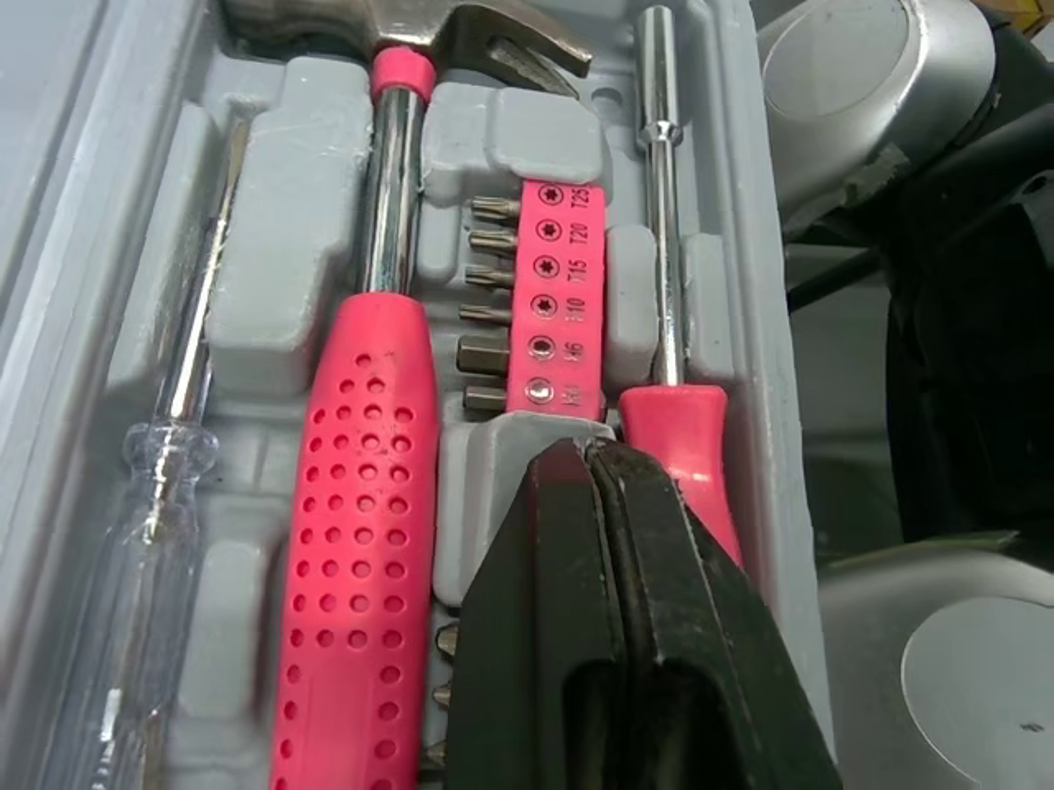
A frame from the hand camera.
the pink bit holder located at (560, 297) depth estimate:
11.5 cm.
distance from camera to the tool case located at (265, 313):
10.5 cm.
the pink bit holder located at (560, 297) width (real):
1.6 cm.
